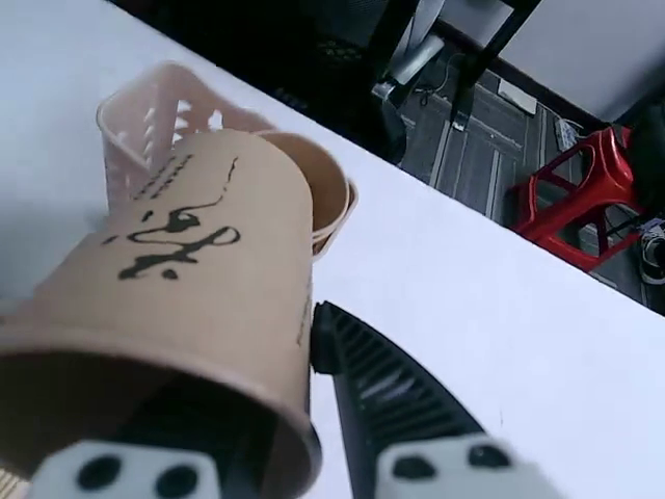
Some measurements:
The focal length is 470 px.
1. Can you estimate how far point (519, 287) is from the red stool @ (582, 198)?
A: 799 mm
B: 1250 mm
B
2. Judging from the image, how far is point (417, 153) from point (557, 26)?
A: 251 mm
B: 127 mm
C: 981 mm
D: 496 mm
C
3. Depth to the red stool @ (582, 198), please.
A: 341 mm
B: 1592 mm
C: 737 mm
B
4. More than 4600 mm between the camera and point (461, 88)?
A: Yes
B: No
B
